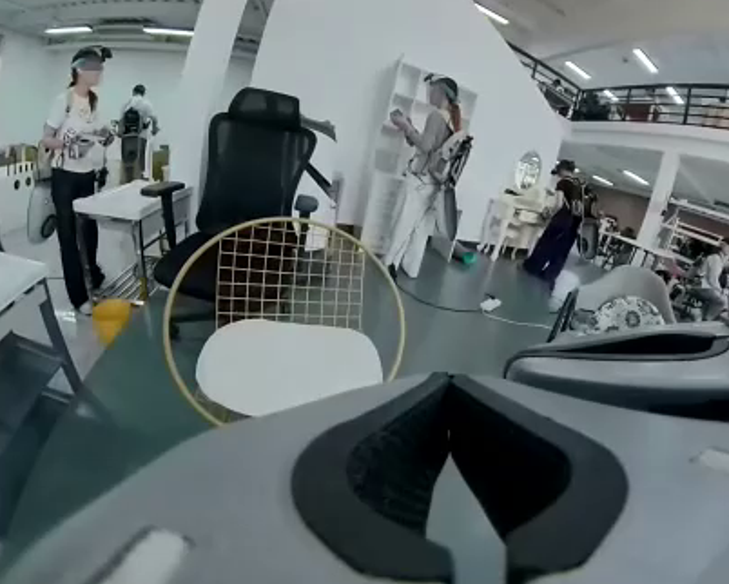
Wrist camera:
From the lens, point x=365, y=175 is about 2.75 m away.
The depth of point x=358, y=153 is 2.67 m.
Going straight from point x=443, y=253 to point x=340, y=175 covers 1.37 m.
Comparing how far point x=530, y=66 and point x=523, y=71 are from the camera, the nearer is point x=523, y=71.
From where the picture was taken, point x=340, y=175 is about 2.32 m away.
